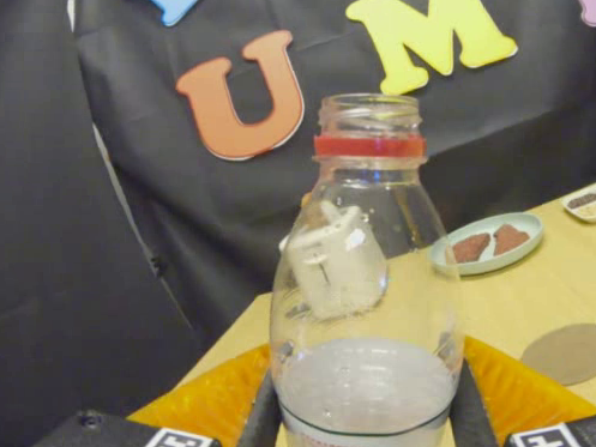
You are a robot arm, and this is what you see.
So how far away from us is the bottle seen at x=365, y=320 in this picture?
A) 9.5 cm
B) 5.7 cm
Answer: A) 9.5 cm
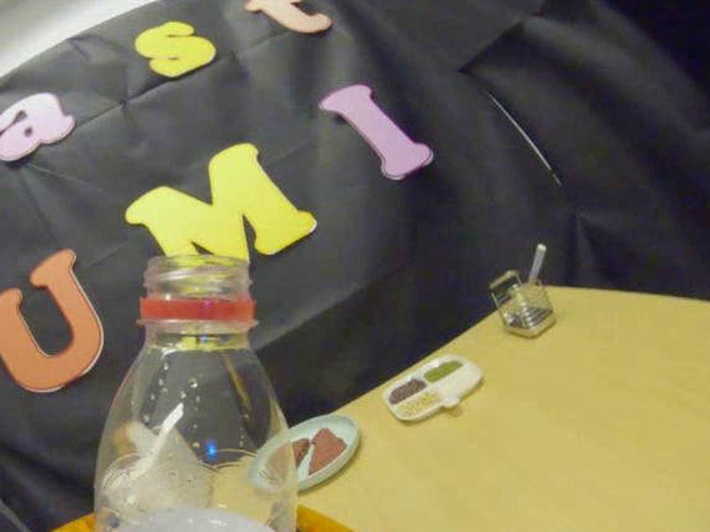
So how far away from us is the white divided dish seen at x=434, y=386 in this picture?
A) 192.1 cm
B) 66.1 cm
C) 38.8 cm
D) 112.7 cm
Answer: B) 66.1 cm
